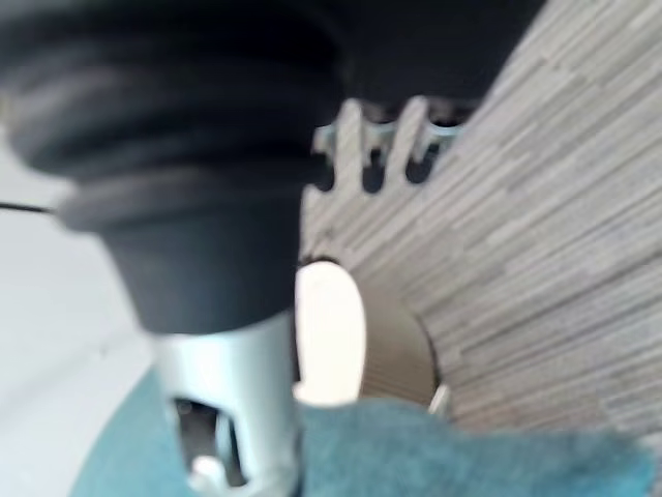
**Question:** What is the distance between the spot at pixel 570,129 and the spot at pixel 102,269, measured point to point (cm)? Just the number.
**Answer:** 141

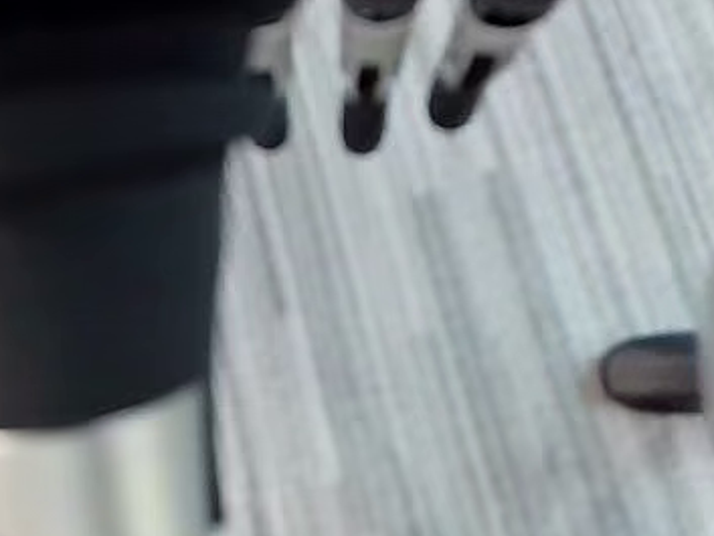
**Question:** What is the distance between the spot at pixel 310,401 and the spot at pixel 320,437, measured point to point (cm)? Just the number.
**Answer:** 3

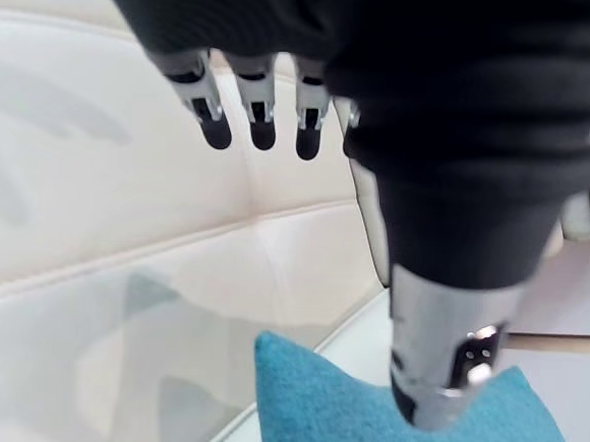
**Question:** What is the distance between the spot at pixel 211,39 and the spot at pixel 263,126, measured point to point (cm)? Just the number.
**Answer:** 11

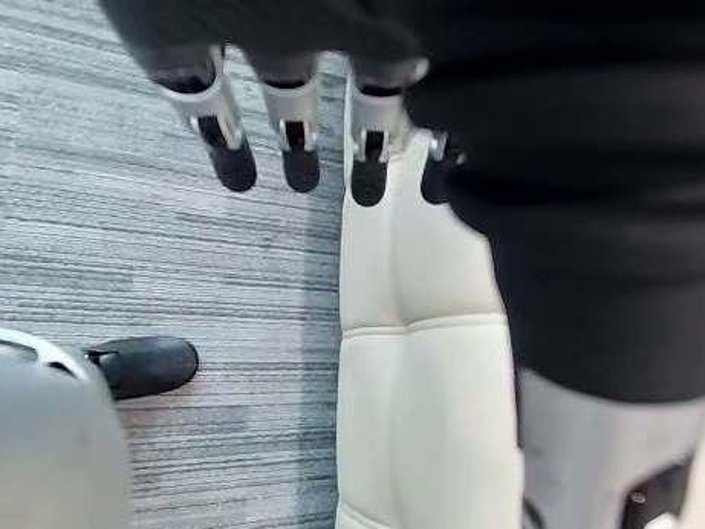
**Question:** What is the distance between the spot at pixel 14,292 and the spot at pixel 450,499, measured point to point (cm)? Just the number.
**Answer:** 50

